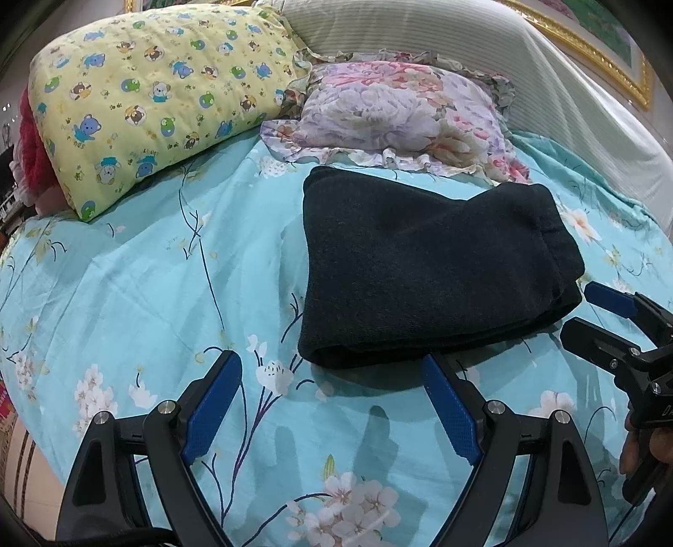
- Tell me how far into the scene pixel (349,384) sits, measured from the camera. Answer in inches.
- 6.0 inches
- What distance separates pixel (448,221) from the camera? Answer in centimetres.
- 16.4 centimetres
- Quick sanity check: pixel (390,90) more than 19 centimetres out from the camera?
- Yes
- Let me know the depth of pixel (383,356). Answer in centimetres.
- 15.2 centimetres
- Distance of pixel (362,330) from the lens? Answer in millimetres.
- 122 millimetres
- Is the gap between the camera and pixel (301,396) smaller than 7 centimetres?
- No
